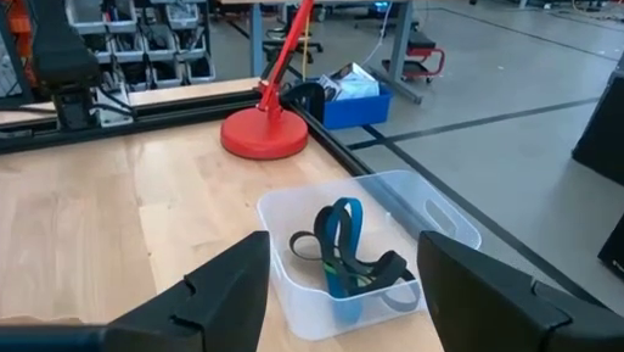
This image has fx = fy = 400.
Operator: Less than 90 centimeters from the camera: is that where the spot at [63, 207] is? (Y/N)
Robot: Y
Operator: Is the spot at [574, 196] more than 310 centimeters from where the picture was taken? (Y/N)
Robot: N
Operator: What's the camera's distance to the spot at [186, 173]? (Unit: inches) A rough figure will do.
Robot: approximately 23 inches
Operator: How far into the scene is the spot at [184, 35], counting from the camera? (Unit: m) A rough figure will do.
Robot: approximately 2.17 meters
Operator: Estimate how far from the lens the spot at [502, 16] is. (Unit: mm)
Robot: approximately 5407 millimeters
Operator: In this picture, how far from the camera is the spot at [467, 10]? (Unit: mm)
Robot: approximately 5617 millimeters
